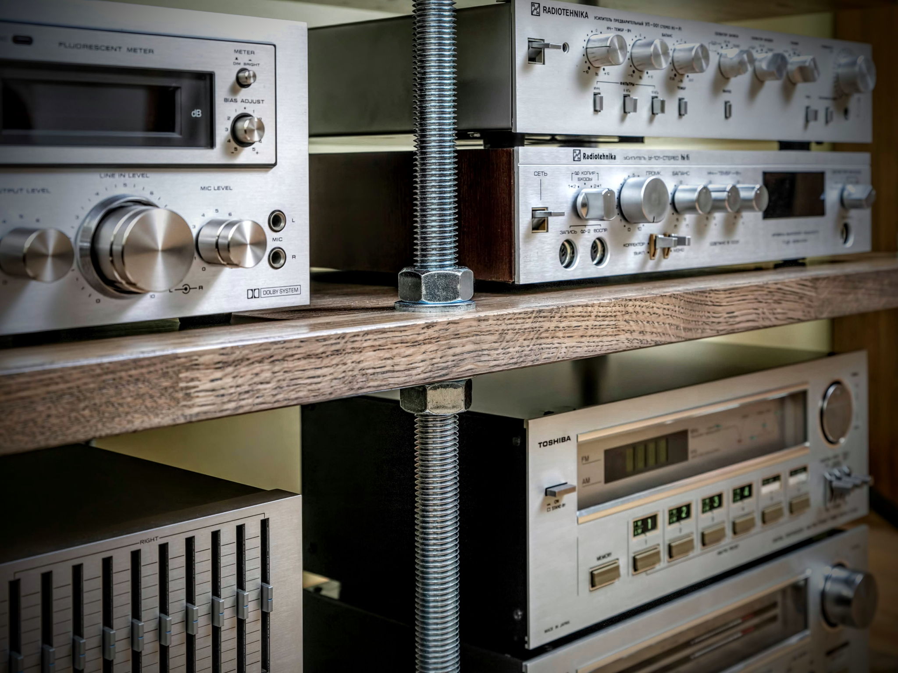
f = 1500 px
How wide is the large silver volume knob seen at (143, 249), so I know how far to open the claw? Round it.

4 centimetres

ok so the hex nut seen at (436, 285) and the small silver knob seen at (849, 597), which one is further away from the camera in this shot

The small silver knob

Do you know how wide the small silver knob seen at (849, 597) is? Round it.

4 centimetres

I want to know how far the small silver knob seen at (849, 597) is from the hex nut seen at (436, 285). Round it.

42 centimetres

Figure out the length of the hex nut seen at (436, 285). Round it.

4 centimetres

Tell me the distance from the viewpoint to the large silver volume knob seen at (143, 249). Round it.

62 centimetres

